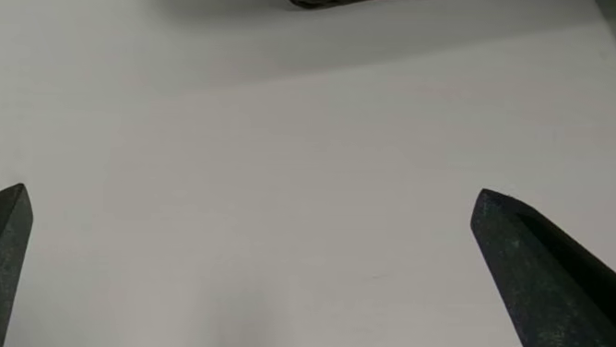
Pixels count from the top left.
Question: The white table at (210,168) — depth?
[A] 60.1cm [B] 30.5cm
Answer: B

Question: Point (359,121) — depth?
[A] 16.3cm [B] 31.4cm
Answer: B

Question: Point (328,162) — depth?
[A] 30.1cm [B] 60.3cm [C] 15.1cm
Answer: A

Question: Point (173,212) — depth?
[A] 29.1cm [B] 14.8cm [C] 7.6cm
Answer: A

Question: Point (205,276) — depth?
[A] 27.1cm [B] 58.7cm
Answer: A

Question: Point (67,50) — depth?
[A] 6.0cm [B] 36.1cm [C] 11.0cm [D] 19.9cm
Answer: B

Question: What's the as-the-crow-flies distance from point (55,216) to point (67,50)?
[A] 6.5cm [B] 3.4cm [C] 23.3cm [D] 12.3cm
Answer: D

